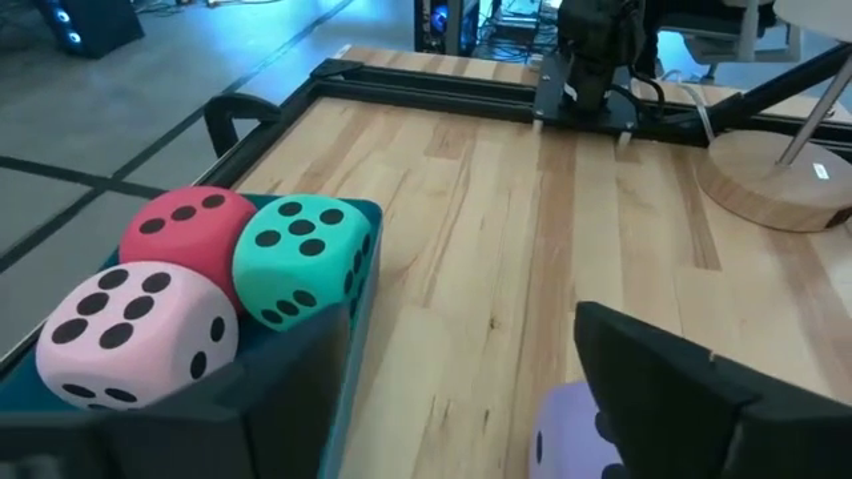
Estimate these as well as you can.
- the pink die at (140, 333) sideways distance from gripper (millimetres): 169 left
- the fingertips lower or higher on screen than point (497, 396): higher
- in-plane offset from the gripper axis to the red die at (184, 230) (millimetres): 178 left; 37 down
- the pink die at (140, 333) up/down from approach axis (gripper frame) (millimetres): 71 down
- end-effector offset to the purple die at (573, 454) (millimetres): 55 right; 102 down; 54 forward
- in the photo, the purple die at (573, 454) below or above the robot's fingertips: below
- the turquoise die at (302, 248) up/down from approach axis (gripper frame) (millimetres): 44 down
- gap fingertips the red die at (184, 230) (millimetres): 258
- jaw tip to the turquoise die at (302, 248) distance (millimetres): 198
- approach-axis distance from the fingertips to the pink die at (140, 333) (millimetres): 107
